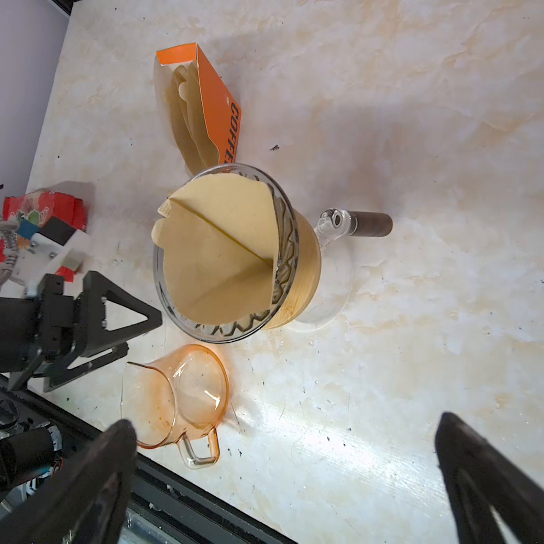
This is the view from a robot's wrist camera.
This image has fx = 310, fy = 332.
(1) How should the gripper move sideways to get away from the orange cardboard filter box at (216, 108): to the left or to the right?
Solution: Right
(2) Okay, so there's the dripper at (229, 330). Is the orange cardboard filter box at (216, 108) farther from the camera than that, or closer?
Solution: Farther
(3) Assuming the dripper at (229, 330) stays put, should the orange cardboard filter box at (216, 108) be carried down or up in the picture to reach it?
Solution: Down
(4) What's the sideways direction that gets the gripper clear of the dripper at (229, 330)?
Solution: Right
